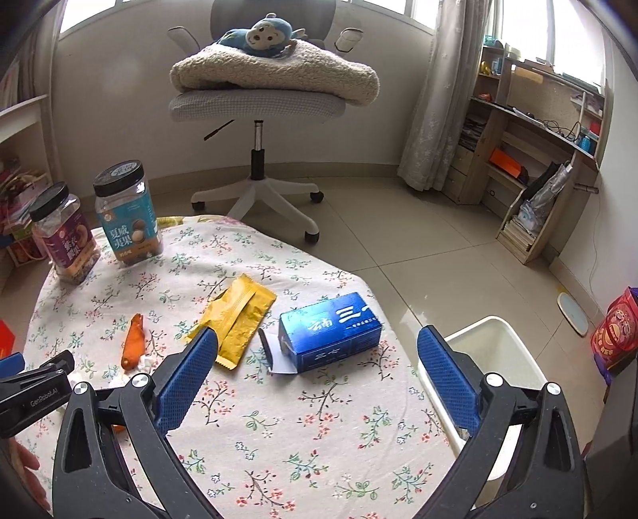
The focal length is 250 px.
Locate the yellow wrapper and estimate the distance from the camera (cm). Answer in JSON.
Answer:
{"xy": [237, 319], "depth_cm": 28.2}

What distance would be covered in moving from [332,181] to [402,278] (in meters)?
0.771

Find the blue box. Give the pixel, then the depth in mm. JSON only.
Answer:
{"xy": [331, 331], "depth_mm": 260}

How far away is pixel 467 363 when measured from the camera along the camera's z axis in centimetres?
7.4

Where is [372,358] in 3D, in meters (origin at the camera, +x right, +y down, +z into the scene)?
(0.065, 0.119, 0.281)

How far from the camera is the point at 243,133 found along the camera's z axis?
3.516 feet

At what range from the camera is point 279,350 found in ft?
0.866

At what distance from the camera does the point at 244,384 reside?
0.238m

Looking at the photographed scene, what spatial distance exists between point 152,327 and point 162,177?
3.591 ft

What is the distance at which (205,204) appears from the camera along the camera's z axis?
1.001m

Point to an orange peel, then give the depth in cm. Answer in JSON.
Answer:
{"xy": [134, 343], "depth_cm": 22.1}

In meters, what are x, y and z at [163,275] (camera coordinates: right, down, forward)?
(-0.247, 0.023, 0.334)

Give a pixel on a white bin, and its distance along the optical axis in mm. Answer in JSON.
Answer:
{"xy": [491, 351], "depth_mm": 351}

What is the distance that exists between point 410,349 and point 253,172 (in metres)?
0.785

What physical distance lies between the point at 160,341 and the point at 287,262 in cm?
25.4

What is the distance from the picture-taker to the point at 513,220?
1.025 m

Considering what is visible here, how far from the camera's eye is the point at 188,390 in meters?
0.075

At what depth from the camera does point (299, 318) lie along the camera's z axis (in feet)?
0.880

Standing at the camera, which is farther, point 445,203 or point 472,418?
point 445,203

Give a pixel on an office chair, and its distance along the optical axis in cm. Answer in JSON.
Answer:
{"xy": [259, 100], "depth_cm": 48.2}

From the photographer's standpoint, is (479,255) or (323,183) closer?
(479,255)
